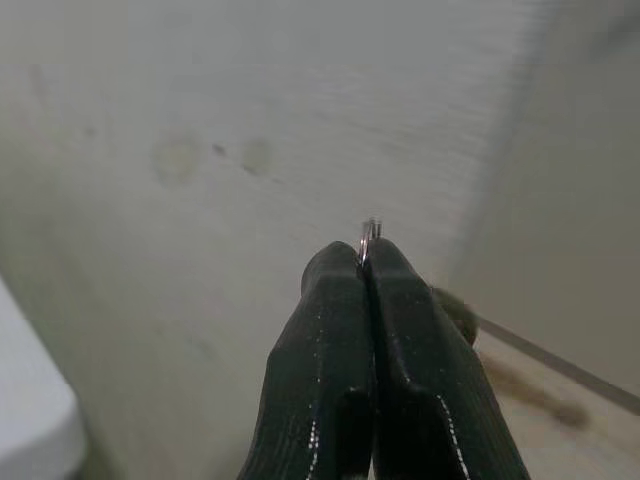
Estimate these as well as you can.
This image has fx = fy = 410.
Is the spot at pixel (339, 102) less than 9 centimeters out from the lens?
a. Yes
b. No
b

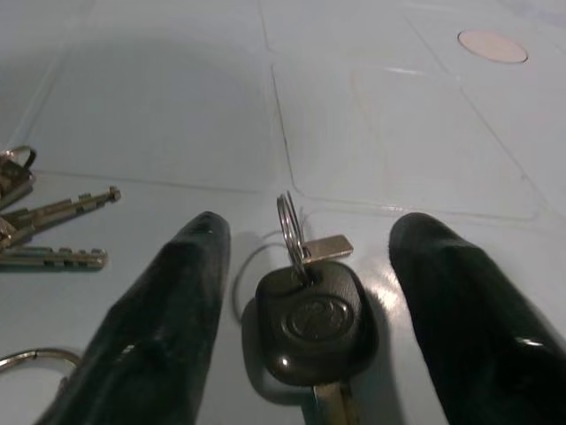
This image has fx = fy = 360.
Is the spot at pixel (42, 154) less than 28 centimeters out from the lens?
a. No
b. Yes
b

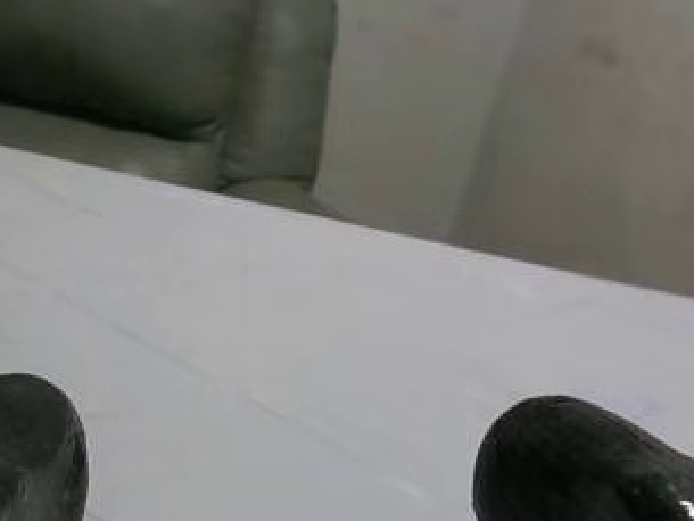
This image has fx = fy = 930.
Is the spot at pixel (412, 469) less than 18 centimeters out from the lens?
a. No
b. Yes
a

